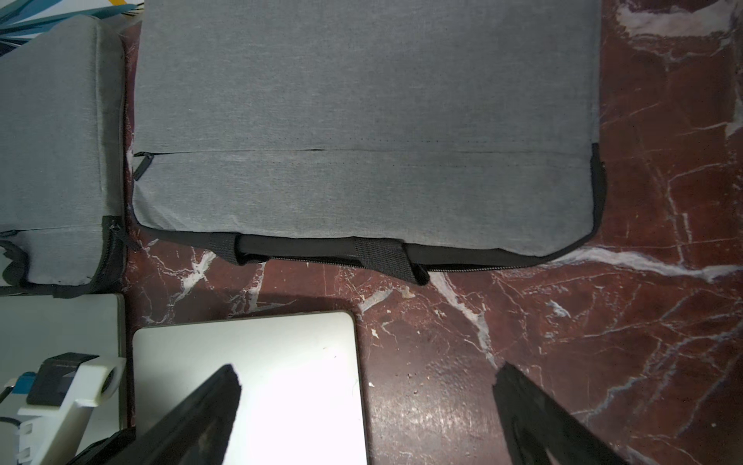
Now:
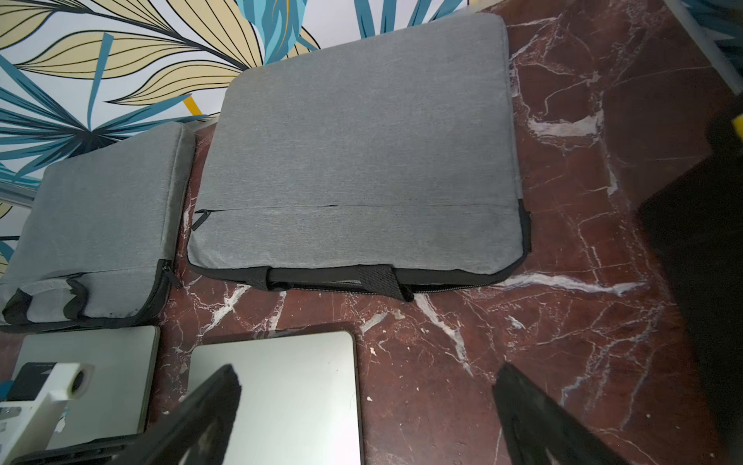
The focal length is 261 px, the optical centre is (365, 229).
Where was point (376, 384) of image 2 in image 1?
[379, 369]
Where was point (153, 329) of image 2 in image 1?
[115, 298]
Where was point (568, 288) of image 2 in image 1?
[638, 268]
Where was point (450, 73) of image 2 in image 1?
out of view
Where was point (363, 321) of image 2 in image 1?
[363, 298]
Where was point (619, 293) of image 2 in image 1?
[709, 278]
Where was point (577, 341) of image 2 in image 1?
[639, 335]
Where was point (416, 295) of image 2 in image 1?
[430, 273]
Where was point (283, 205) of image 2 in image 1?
[248, 147]
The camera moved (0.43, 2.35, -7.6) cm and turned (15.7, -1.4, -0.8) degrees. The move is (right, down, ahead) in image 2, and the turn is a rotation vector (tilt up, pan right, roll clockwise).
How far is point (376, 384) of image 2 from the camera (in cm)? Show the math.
In image 1: (379, 369)
Lens distortion: small, but non-square pixels can throw off triangulation
Estimated depth ≈ 25.8 cm
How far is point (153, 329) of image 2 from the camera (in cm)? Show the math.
In image 1: (115, 298)
Lens distortion: small
Corrected for the turn = (115, 298) rotated by (-15.7, 1.4, 0.8) degrees = (97, 376)
Parallax in x = 97 − 153 = -56 px
Pixels from centre = 97 − 365 = -268 px
Depth = (focal length × move right − pixels from centre × move ahead) / parallax = (261 × 0.43 − (-268) × (-7.6)) / (-56) = (112.23 − 2036.8) / (-56) = -1924.57 / (-56) = 34.4 cm
